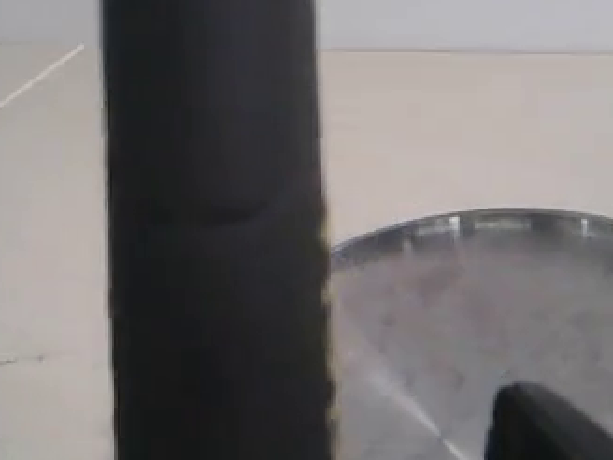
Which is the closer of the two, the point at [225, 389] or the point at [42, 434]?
The point at [225, 389].

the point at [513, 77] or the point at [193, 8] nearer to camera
The point at [193, 8].

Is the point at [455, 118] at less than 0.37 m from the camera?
No.

